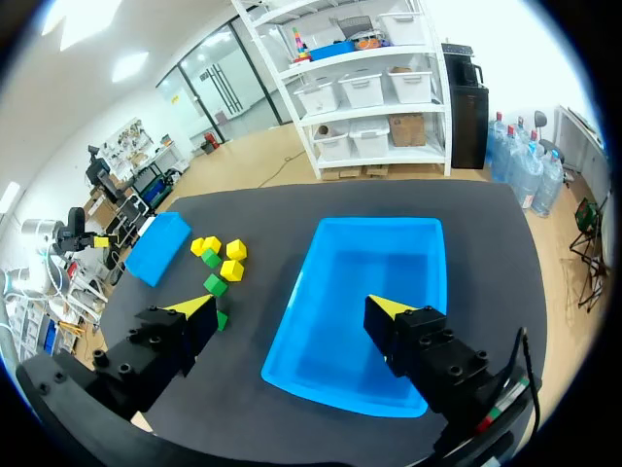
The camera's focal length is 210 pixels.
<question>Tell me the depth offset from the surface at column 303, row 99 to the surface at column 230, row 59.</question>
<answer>46.4 inches</answer>
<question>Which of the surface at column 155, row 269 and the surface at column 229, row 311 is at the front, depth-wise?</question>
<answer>The surface at column 229, row 311</answer>
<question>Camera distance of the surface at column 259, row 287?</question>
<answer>13.7 inches</answer>
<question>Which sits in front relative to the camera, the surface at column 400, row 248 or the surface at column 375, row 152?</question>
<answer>The surface at column 400, row 248</answer>
